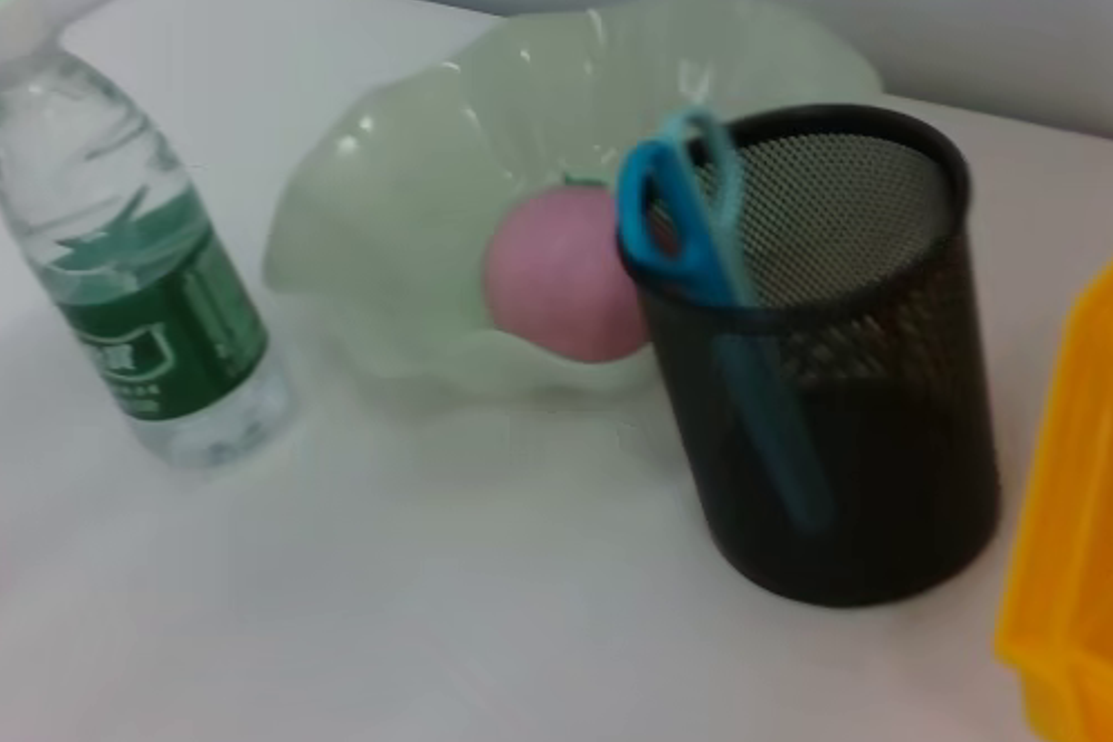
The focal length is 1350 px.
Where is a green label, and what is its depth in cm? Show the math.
Location: (177, 343)
Edges: (100, 372), (248, 299)
Size in pixels = √((248 − 100)² + (372 − 299)²) = 165 px
Real size ≈ 5.5 cm
Depth = focal length × real size ÷ size in pixels = 1350 × 5.5 ÷ 165 = 45.0 cm
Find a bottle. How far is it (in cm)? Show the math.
Location: (106, 220)
Edges: (29, 265), (185, 172)
Size in pixels = √((185 − 29)² + (265 − 172)²) = 182 px
Real size ≈ 5.7 cm
Depth = focal length × real size ÷ size in pixels = 1350 × 5.7 ÷ 182 = 42.3 cm
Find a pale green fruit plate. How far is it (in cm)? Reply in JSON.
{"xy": [389, 213], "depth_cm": 52.6}
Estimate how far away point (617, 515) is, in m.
0.404
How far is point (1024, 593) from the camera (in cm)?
26.1
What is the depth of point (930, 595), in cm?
34.9
